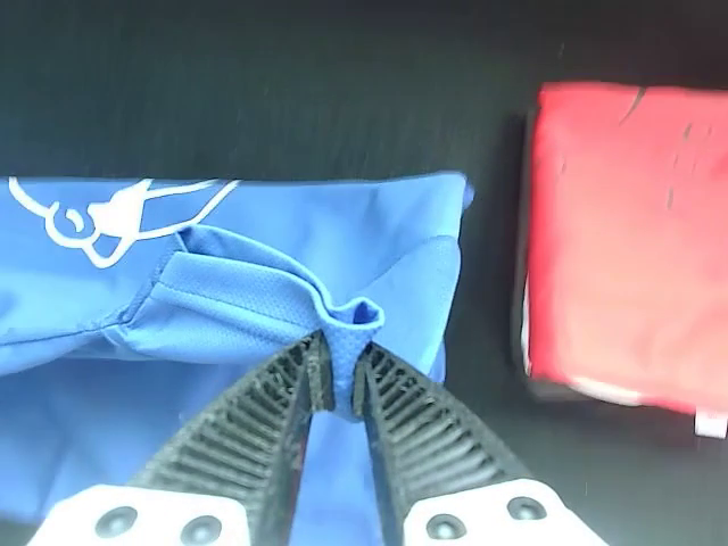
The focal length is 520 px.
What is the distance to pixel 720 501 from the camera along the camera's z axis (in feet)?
0.939

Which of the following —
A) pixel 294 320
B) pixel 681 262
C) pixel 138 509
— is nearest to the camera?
pixel 138 509

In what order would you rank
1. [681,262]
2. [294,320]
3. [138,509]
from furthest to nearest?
[681,262] > [294,320] > [138,509]

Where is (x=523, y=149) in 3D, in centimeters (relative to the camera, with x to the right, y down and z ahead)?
(9.4, -6.6, 29.5)

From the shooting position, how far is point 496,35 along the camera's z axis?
0.995ft

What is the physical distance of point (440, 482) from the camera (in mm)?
84

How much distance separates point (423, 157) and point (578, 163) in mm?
83

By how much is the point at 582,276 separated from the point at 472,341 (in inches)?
3.03

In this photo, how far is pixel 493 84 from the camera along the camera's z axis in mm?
302

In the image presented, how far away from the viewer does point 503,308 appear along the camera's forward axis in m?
0.293

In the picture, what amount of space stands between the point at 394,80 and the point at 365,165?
53mm

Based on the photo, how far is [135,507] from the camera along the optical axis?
75 mm

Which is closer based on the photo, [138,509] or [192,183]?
[138,509]

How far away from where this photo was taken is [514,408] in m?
0.290

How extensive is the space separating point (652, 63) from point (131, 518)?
34.2cm

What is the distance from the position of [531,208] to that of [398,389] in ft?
0.611

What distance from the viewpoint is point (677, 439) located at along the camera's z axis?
0.946 feet

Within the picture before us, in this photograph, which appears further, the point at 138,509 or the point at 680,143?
the point at 680,143

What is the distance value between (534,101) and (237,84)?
6.81 inches

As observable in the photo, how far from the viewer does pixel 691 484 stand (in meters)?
0.287

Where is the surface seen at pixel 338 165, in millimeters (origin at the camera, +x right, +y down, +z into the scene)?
(-11, -58, 299)

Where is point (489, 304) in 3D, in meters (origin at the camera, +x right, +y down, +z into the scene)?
(0.075, 0.022, 0.294)

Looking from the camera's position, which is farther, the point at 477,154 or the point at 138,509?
the point at 477,154
